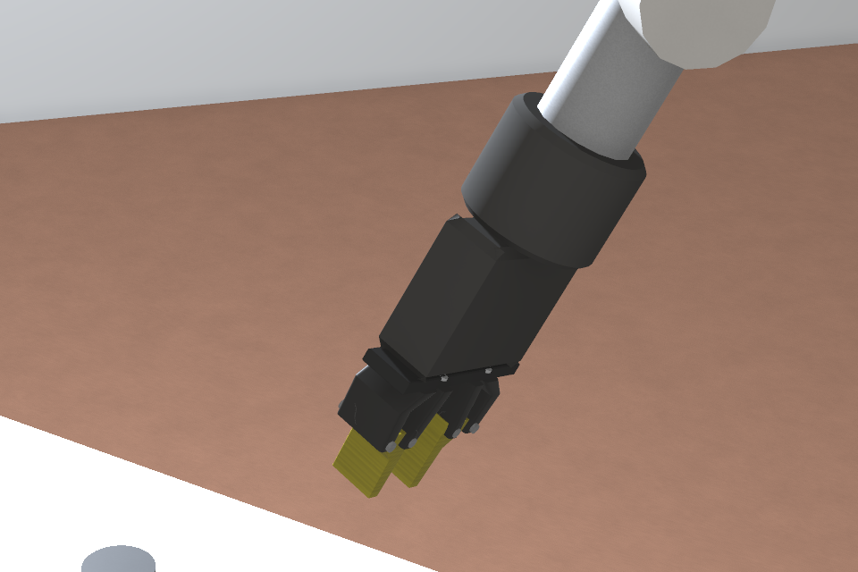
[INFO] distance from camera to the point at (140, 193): 384 cm
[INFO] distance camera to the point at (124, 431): 314 cm
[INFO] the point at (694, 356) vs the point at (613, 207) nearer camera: The point at (613, 207)
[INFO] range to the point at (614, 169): 79 cm
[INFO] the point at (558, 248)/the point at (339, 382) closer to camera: The point at (558, 248)
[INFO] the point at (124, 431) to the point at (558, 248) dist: 241 cm
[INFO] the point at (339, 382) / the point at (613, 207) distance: 251 cm
